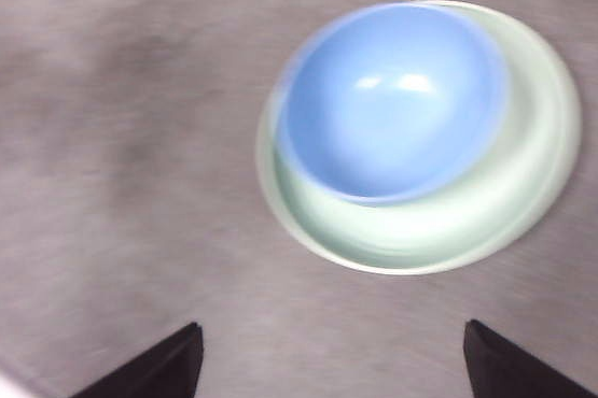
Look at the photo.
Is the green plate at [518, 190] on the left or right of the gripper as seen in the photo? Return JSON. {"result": "right"}
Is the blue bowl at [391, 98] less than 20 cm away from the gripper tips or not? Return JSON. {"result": false}
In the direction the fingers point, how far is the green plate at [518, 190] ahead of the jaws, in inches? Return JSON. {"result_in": 7.5}
